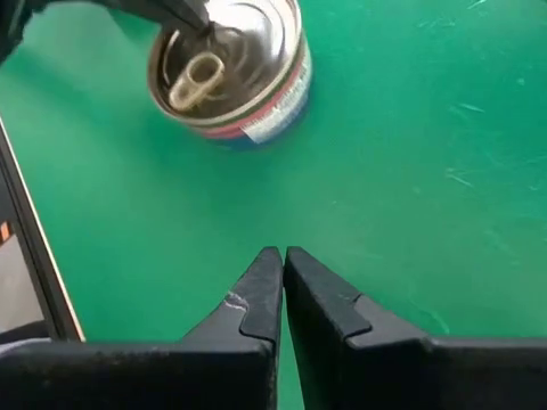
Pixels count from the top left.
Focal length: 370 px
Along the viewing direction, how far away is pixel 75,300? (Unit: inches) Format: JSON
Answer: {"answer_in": 8.9}
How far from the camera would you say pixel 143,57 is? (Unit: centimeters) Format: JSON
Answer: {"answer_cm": 26.4}
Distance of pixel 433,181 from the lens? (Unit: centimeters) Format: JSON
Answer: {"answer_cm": 17.3}
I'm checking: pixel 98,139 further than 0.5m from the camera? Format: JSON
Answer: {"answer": false}
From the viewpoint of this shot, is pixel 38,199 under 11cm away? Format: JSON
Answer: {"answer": false}
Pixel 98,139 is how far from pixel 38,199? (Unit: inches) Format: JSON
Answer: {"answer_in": 2.6}
